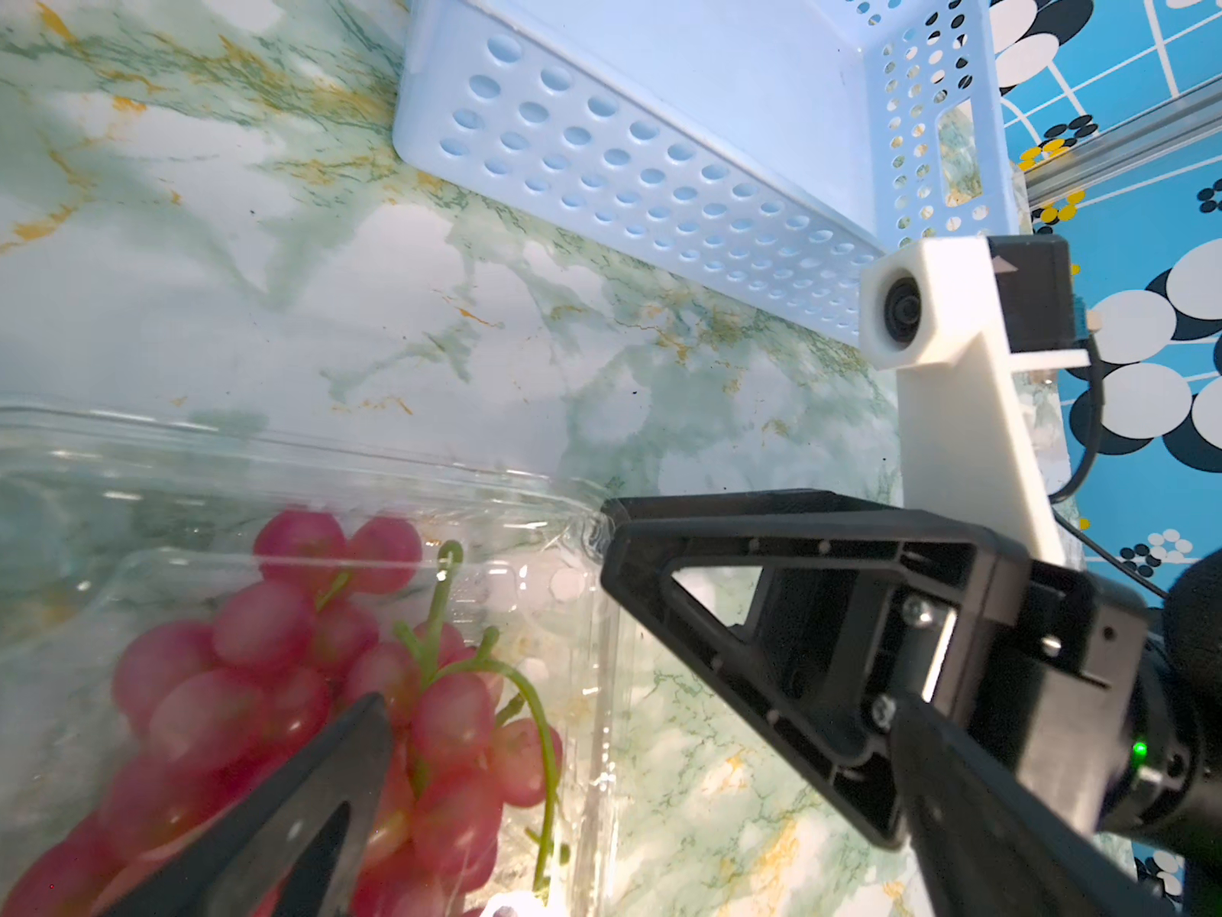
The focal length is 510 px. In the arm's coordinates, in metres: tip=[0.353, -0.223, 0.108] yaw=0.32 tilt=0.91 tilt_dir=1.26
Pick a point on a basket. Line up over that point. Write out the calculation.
Basket: at (815, 106)
Spot straight below the gripper: (455, 649)
Error right in the image ≈ 0.217 m
Error up in the image ≈ 0.305 m
Image right, in the arm's axes = (cos(yaw), sin(yaw)) = (cos(0.32), sin(0.32)) = (0.949, 0.315)
Image up, in the arm's axes = (-sin(yaw), cos(yaw)) = (-0.315, 0.949)
Move = error right · image right + error up · image up = 0.217 · (0.949, 0.315) + 0.305 · (-0.315, 0.949) = (0.110, 0.358) m
Target = tip + move = (0.353, -0.223) + (0.110, 0.358) = (0.463, 0.135) m
Distance to move = √(0.110² + 0.358²) = 0.375 m
Lined up already (within 0.02 m)? 0.375 ≥ 0.02, so no
